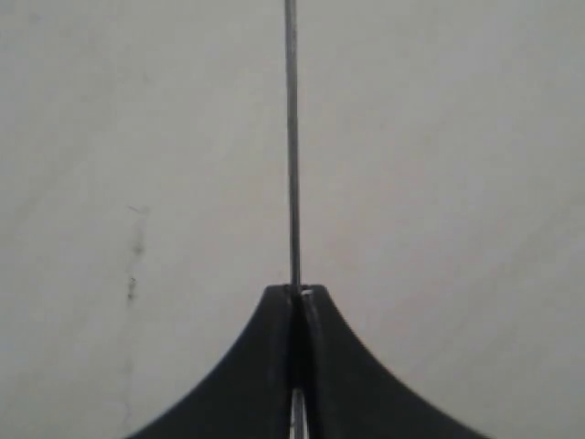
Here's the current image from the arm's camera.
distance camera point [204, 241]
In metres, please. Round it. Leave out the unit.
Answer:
0.24
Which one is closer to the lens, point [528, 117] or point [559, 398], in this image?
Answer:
point [528, 117]
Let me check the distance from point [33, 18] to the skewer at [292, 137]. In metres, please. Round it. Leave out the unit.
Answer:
0.14
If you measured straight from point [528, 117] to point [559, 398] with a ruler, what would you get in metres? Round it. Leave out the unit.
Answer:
0.16
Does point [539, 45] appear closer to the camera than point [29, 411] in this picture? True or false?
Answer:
true
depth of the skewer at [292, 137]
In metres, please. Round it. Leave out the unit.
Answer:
0.23
